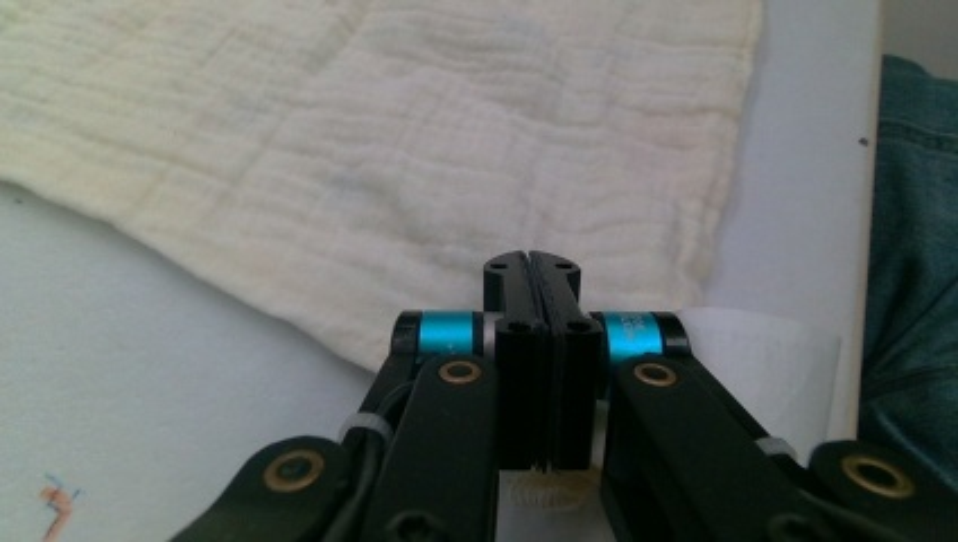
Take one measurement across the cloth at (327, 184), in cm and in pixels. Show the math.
Physical size ≈ 20.8 cm
Edge pixels: (19, 184), (728, 184)
Size in pixels = 728 - 19 = 709 px
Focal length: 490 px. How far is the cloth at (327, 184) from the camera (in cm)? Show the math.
Depth = focal length × physical size / size in pixels = 490 × 20.8 / 709 = 14.4 cm
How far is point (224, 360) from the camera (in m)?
0.12
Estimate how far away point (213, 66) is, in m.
0.17
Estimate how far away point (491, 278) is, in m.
0.10
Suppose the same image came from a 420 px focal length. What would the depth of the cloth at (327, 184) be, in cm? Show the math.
Depth = focal length × physical size / size in pixels = 420 × 20.8 / 709 = 12.3 cm
